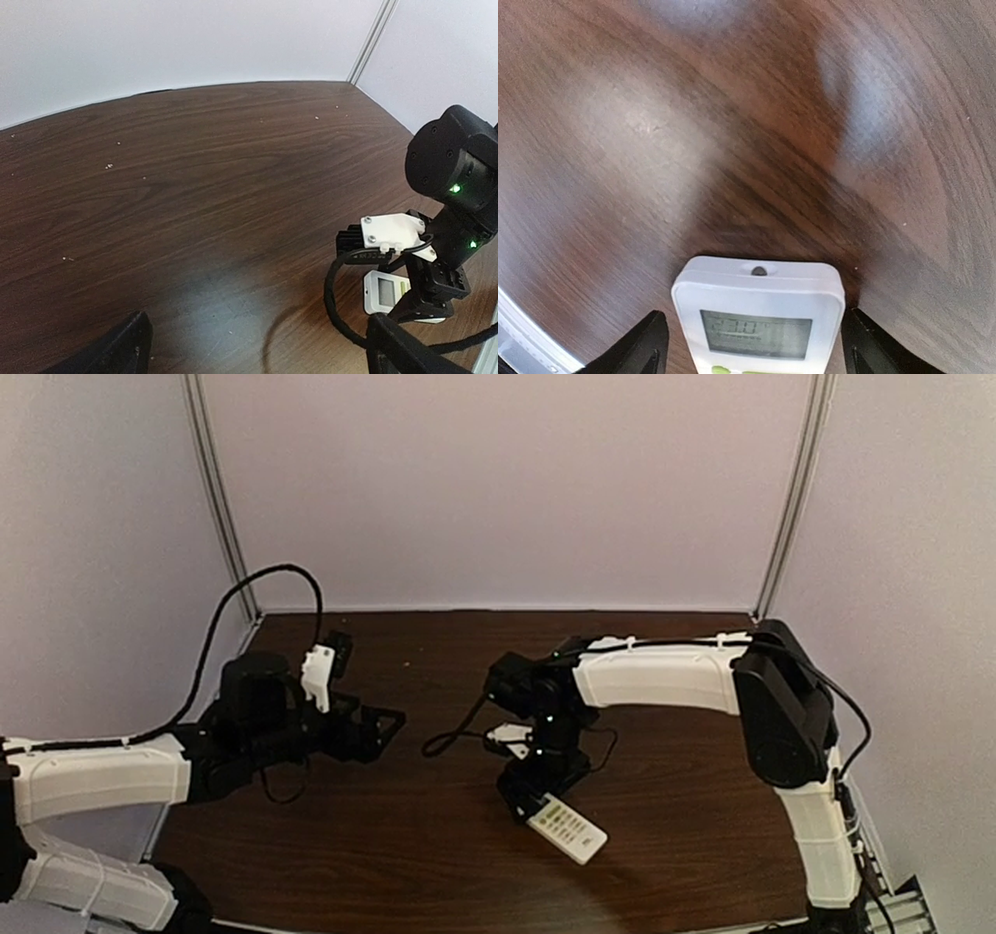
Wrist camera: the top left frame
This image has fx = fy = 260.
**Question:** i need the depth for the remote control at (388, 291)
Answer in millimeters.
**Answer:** Roughly 279 mm.

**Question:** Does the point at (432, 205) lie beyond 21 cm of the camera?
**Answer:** yes

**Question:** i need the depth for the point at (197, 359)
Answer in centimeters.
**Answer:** Maybe 20.3 cm.

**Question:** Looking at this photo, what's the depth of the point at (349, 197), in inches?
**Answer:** 15.5 in from the camera.

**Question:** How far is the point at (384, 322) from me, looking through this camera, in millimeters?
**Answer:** 80 mm.

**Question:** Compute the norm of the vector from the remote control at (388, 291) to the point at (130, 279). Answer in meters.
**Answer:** They're about 0.294 m apart.

